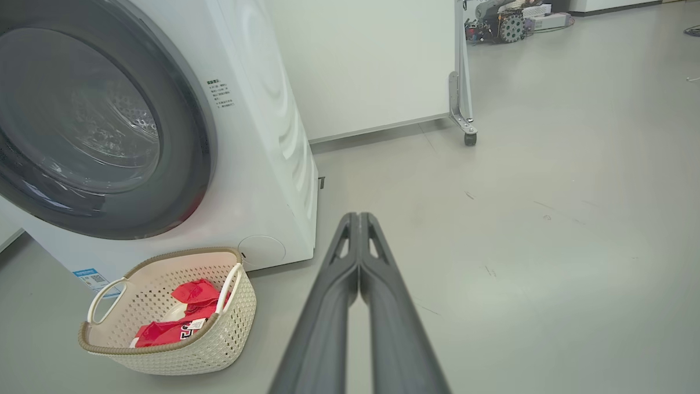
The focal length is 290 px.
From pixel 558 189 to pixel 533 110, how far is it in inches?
21.85

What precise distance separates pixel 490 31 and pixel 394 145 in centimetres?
211.4

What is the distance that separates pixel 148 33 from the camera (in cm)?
39.6

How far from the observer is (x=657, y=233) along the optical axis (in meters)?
0.578

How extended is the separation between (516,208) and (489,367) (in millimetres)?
439

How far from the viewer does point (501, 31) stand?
7.710ft

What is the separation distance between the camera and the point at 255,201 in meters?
0.593

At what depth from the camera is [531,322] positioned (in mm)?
496

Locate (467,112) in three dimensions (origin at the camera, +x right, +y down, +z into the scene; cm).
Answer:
(47.9, -34.6, 118.7)

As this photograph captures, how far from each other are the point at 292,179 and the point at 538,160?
75.6 cm

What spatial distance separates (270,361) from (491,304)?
0.449 m

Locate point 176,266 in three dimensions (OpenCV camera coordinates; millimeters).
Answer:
(-402, 159, 636)

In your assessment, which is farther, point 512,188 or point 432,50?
point 432,50

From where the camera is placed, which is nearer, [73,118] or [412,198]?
[73,118]

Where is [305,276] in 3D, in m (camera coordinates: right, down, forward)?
(-0.114, 0.200, 0.702)

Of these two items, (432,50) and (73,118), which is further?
(432,50)

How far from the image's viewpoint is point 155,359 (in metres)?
0.464

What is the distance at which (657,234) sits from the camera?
576 millimetres

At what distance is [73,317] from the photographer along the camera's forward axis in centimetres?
74.9

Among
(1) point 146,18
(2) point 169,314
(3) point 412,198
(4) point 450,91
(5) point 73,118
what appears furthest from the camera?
(4) point 450,91

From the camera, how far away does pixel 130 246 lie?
62.5cm

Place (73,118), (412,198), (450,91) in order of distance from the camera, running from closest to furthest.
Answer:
(73,118)
(412,198)
(450,91)

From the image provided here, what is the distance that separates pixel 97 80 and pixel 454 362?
780 millimetres
